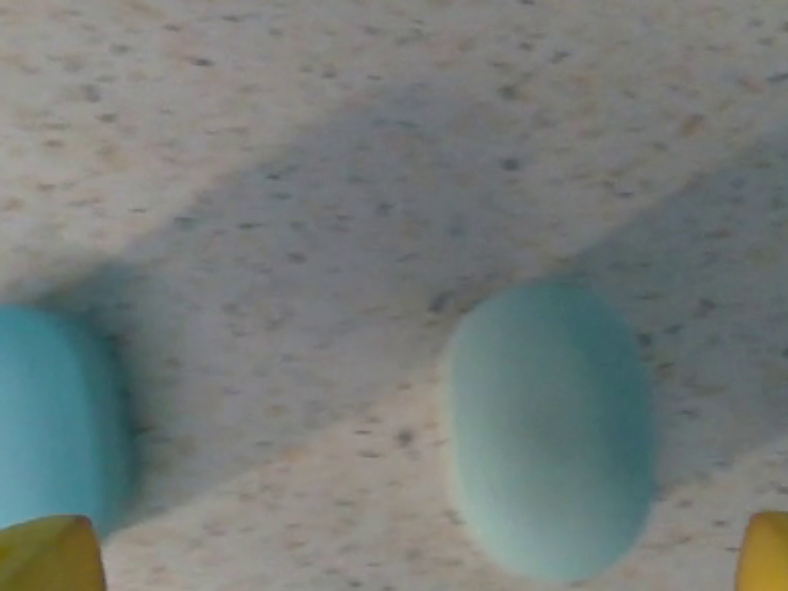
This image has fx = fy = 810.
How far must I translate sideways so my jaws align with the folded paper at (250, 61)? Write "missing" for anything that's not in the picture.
missing
What is the depth gap between the gripper fingertips and the pale green case at (546, 425), along the approach direction only? Write "missing" for anything that's not in the picture.
5.8 centimeters
